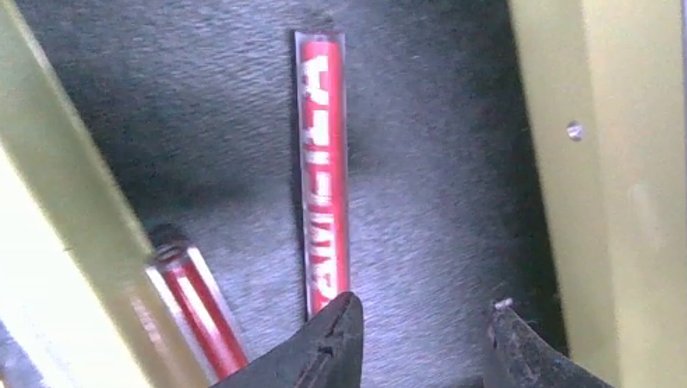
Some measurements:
What's the z-distance of point (546,264) from the camera? Roughly is fine. Tell me briefly. About 22 cm.
Point (67,369) is how far from the camera? Roughly is fine. Tell me briefly. 12 cm.
Estimate the distance between the camera and point (404,264). Roughly is fine. Answer in a sentence. That's 20 cm.
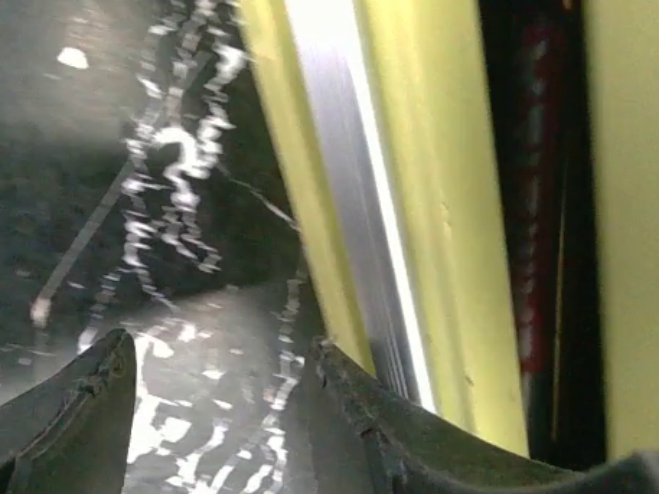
What's the z-distance of point (186,378) from the camera? Roughly is fine. Tell me briefly. About 17 cm.
Point (368,483) is how far from the camera? Roughly is fine. Tell me briefly. 8 cm.
Estimate the distance between the camera and point (263,442). Roughly is fine. Answer in a sentence. That's 19 cm.
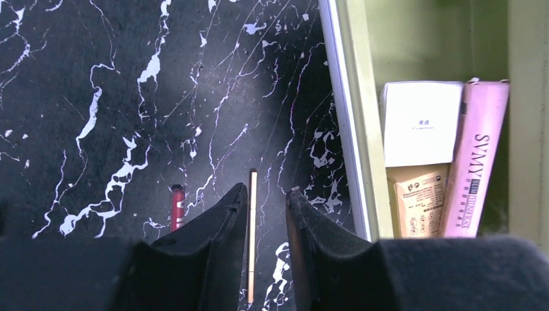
What's the z-distance of point (217,284) from the camera? Roughly is fine. Tell me briefly. About 7 cm.
Point (280,107) is how far from the camera? Roughly is fine. Tell me briefly. 29 cm.
Estimate the distance between the camera and point (481,109). Roughly is fine. Answer in a sentence. That's 17 cm.
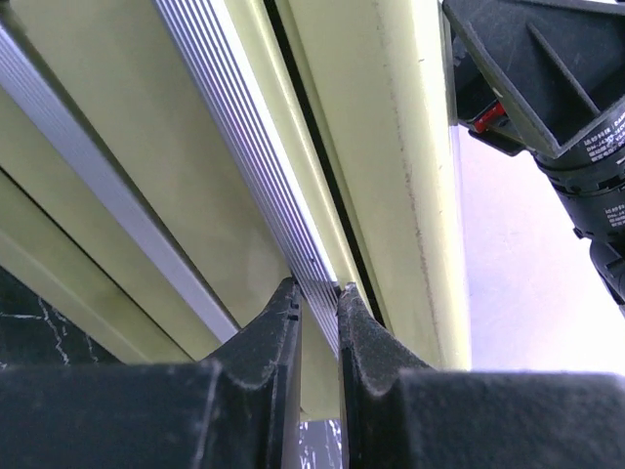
What's the z-distance of point (449,269) from the camera? Roughly is fine. Tell me briefly. About 15 cm.
Point (300,148) is how far from the camera? Roughly is fine. Tell me briefly. 11 cm.
Estimate the distance between the camera and point (77,357). Roughly is fine. Answer in a sentence. That's 20 cm.
